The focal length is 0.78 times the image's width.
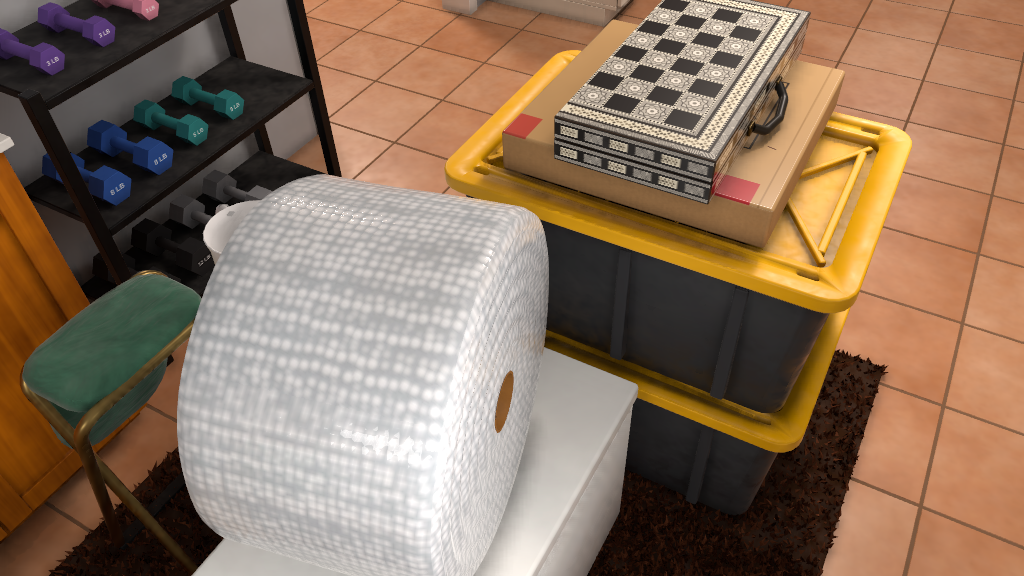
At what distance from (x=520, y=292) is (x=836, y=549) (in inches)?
41.30

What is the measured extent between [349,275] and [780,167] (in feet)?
2.390

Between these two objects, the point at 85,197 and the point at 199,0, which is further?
the point at 199,0

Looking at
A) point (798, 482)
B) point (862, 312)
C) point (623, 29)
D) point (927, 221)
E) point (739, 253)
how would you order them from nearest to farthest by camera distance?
point (739, 253) → point (623, 29) → point (798, 482) → point (862, 312) → point (927, 221)

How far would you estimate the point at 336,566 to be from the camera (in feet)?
3.283

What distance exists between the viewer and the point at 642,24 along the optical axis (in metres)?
1.458

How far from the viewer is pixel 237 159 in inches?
99.83

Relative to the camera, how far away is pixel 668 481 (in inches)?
69.22

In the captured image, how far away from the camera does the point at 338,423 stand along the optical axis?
0.878 metres

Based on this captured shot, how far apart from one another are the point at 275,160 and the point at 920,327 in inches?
75.97

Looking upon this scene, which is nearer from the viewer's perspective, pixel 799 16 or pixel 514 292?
pixel 514 292

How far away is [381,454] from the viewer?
2.853ft

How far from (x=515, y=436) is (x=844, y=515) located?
90.7 cm

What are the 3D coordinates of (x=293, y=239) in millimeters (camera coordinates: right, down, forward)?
(-261, -58, 961)

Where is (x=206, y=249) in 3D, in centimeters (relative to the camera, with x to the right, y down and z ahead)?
(-81.1, -10.2, 213.4)

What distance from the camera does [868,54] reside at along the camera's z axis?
312.0cm

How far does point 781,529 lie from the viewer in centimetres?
170.6

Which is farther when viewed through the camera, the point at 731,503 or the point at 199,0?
the point at 199,0

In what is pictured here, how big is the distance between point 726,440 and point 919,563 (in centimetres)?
52.3

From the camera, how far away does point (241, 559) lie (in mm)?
1232

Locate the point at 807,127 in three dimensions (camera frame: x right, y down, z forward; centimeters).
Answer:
(49.6, -27.0, 135.1)

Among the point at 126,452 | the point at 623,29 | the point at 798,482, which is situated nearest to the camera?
the point at 623,29

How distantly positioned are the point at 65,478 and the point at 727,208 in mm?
1505
